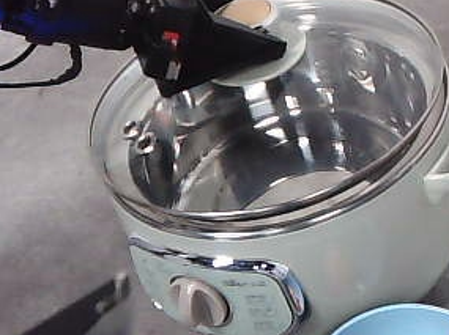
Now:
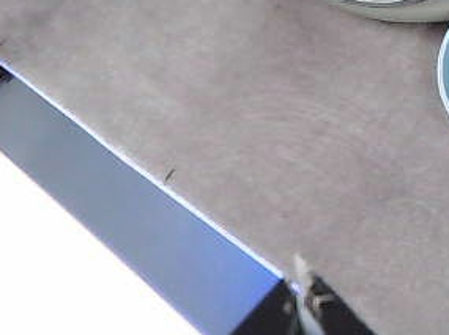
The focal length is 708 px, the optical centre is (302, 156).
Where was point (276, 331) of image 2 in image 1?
on the gripper
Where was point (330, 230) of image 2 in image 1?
out of view
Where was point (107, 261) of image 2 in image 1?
out of view
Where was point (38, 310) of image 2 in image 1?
out of view
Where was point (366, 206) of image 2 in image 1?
out of view
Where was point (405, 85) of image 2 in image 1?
out of view
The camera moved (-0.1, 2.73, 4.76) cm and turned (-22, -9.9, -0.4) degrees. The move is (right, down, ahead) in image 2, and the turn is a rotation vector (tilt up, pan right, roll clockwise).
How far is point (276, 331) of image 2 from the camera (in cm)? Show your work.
In image 1: it moves with the camera, so can't triangulate
Depth ≈ 10.5 cm
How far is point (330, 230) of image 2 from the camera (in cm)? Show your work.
In image 1: out of view, so can't triangulate
Depth ≈ 40.4 cm
